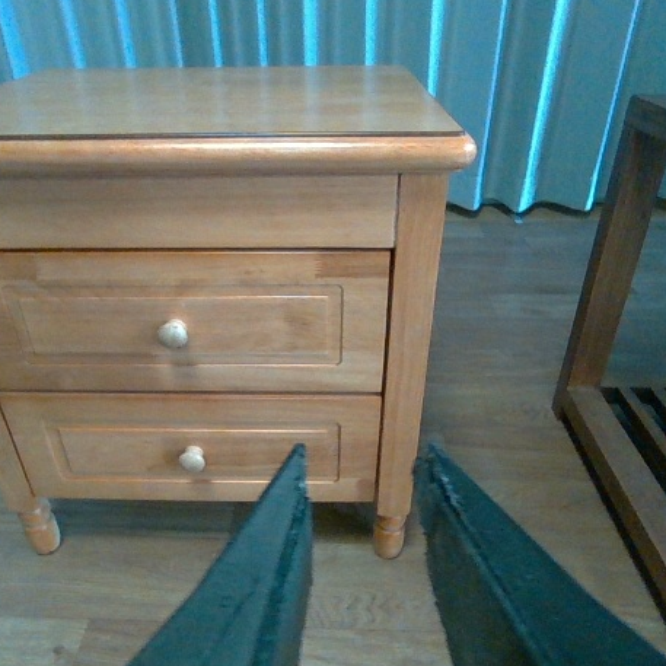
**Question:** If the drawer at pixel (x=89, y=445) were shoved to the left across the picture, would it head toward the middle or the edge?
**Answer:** the edge

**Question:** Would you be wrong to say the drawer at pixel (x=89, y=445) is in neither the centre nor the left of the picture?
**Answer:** yes

